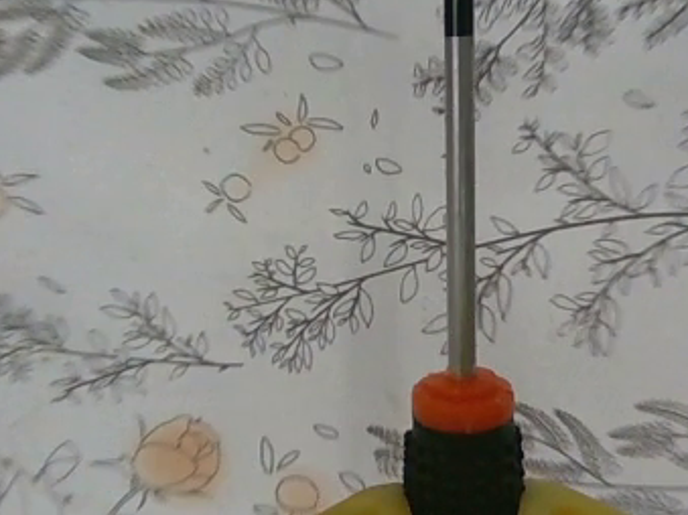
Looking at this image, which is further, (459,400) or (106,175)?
(106,175)

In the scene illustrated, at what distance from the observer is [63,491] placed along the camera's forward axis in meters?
0.176

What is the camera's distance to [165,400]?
170mm

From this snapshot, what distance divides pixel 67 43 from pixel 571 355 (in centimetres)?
11.8

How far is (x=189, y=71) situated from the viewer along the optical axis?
0.527ft

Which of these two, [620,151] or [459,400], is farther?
[620,151]

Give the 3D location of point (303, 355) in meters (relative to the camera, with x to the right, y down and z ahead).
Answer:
(-0.008, 0.020, 0.163)

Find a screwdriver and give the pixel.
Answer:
(461, 455)

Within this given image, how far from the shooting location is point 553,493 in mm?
87

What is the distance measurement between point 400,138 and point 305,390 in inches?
2.14

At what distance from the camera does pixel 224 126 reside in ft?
0.528

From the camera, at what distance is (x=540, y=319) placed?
15.4cm

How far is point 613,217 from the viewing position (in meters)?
0.149

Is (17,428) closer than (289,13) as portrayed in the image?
No

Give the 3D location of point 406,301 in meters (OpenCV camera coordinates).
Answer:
(0.013, 0.009, 0.158)

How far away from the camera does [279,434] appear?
0.546ft

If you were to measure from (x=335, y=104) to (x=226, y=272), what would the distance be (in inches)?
1.59

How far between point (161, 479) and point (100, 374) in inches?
0.99
